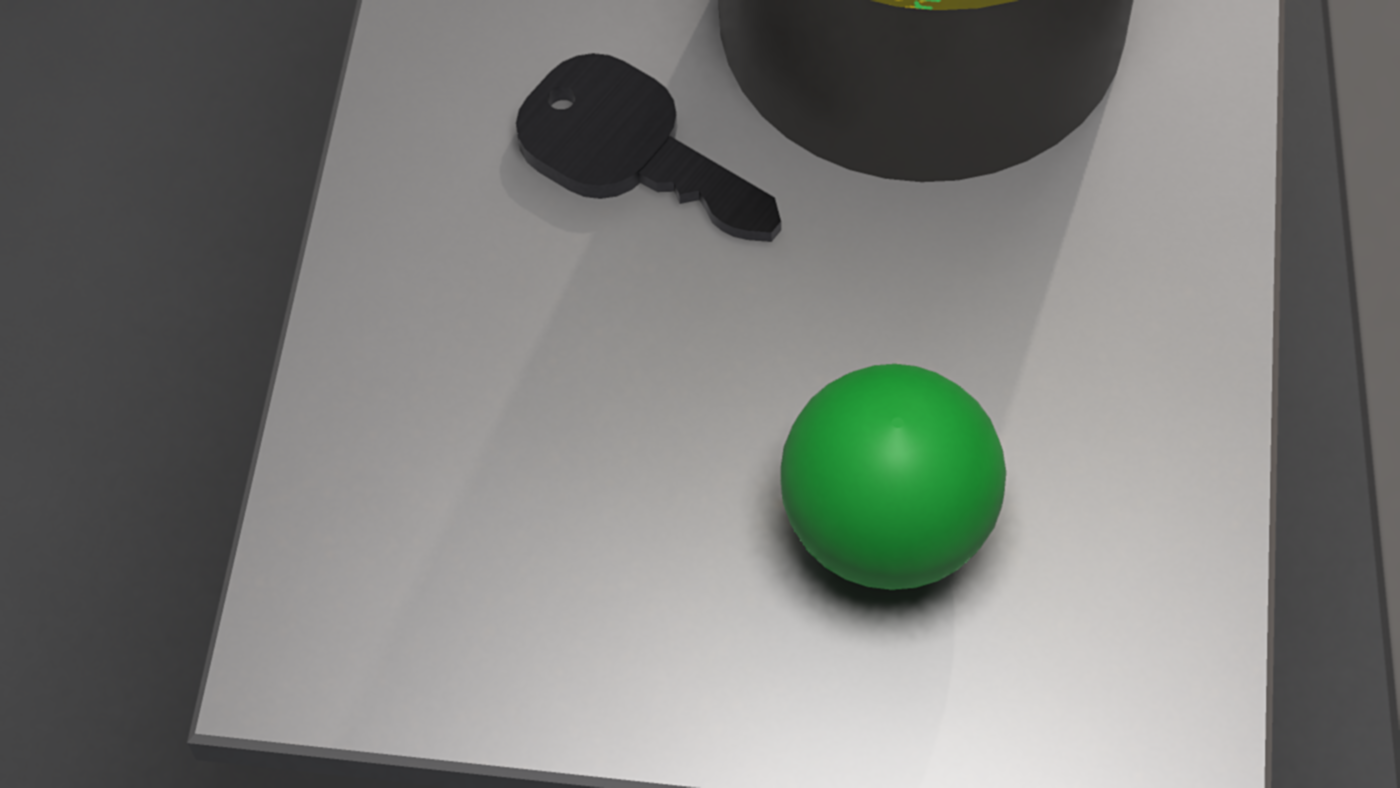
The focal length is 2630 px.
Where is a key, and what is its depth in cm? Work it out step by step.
Pixel: (630, 145)
Endpoints: (535, 89), (777, 234)
Size in the image = √((777 − 535)² + (234 − 89)²) = 282 px
True size ≈ 4.2 cm
Depth = focal length × true size ÷ size in the image = 2630 × 4.2 ÷ 282 = 39.2 cm
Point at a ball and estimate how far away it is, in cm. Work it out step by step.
Pixel: (893, 476)
Endpoints: (781, 463), (1004, 489)
Size in the image = √((1004 − 781)² + (489 − 463)²) = 225 px
True size ≈ 2.8 cm
Depth = focal length × true size ÷ size in the image = 2630 × 2.8 ÷ 225 = 32.7 cm
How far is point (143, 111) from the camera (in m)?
0.55
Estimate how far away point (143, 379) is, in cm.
52.1
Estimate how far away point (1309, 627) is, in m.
0.49
